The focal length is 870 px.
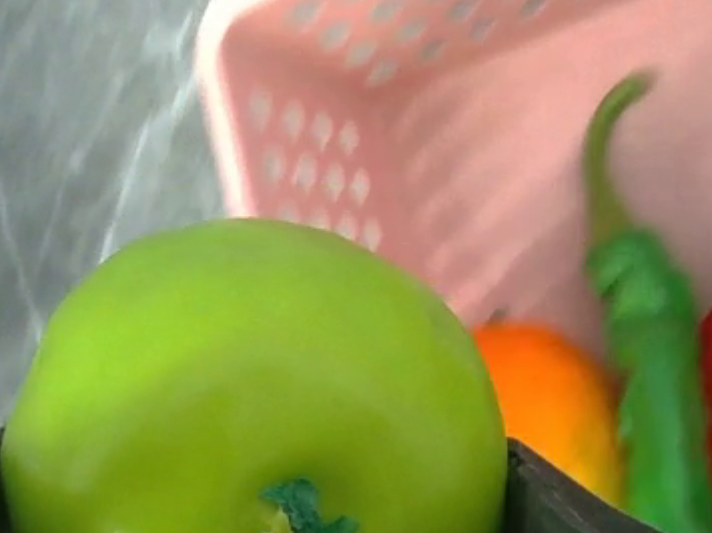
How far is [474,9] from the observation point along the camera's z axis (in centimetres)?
23.3

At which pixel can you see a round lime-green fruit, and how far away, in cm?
(225, 371), 10.4 cm

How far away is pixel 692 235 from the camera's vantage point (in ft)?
0.786

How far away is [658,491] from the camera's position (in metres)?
0.190

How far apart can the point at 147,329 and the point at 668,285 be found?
0.484 feet

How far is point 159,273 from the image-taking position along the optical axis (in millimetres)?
114

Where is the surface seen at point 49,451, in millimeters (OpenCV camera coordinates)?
(-39, 23, 106)

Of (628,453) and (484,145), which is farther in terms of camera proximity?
(484,145)

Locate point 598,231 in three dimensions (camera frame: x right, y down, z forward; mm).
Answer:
(65, -9, 243)

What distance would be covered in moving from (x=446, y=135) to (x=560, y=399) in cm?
10.0

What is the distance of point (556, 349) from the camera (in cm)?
21.2

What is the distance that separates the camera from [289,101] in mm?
228

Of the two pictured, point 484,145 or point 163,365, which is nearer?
point 163,365

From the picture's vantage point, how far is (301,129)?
0.231 m

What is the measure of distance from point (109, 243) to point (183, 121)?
54 mm

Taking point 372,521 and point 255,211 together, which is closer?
point 372,521

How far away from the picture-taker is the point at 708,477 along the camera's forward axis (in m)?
0.196

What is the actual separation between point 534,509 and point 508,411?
8.2cm
